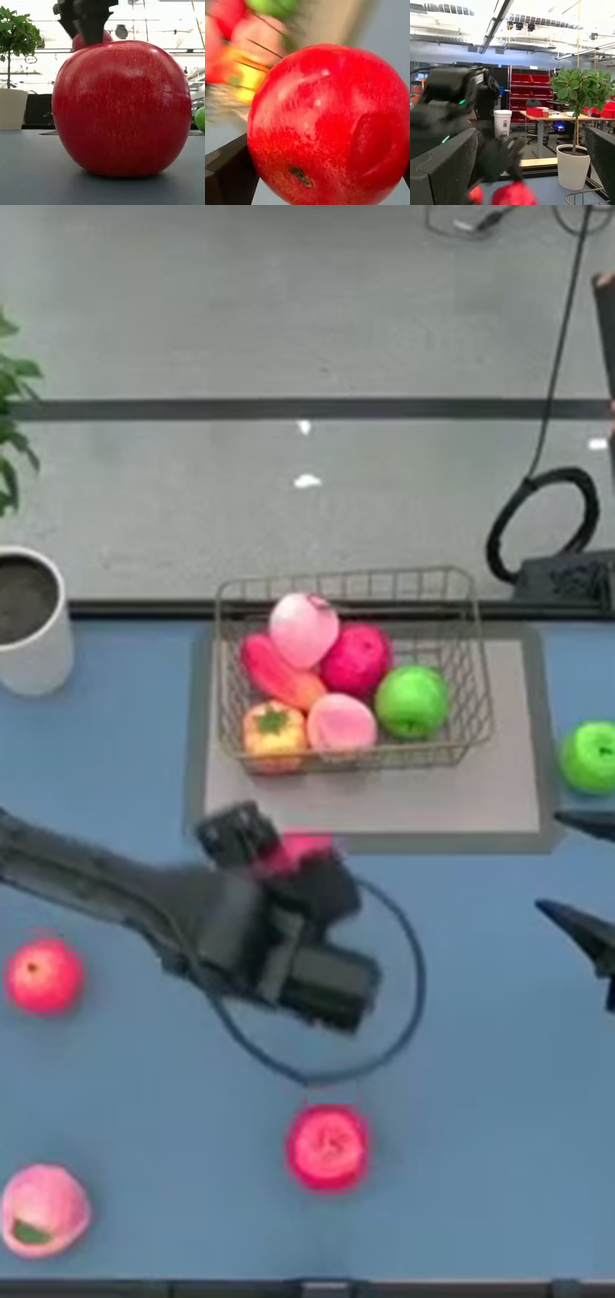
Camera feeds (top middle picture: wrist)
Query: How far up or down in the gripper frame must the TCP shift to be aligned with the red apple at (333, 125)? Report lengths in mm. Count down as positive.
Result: -27
